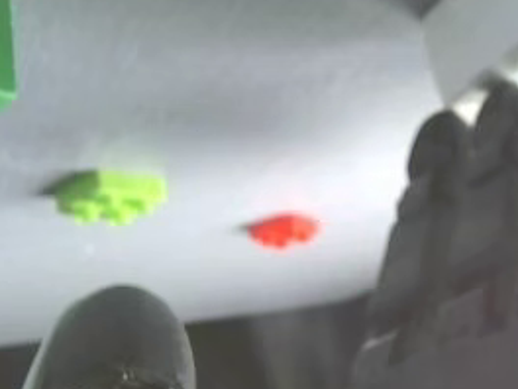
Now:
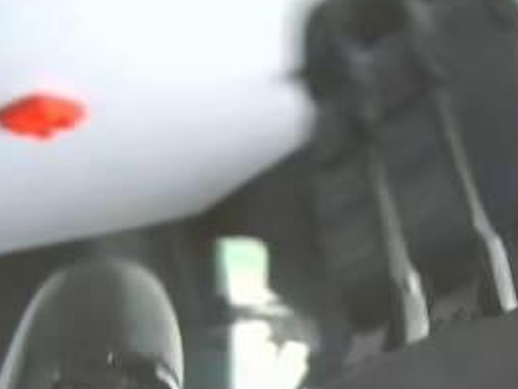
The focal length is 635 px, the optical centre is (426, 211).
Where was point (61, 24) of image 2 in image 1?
[338, 167]
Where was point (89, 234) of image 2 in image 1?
[254, 314]
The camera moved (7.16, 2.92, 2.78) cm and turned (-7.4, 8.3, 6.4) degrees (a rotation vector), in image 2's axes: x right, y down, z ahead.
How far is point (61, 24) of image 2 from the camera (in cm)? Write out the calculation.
Match in image 1: (338, 167)
Lens distortion: small
With the camera's turn undone = (338, 167) rotated by (7.4, -8.3, -6.4) degrees = (230, 97)
Shift in x = 230 - 61 = 169 px
Pixels from centre = 230 - 426 = -196 px
Depth = (focal length * move right - pixels from centre * move ahead) / shift = (635 * 7.16 - (-196) * 2.78) / 169 = (4546.6 - (-544.88)) / 169 = 5091.48 / 169 = 30.1 cm
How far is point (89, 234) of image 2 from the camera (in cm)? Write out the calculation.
Match in image 1: (254, 314)
Lens distortion: small
With the camera's turn undone = (254, 314) rotated by (7.4, -8.3, -6.4) degrees = (163, 259)
Shift in x = 163 - 89 = 74 px
Pixels from centre = 163 - 426 = -263 px
Depth = (focal length * move right - pixels from centre * move ahead) / shift = (635 * 7.16 - (-263) * 2.78) / 74 = (4546.6 - (-731.14)) / 74 = 5277.74 / 74 = 71.3 cm
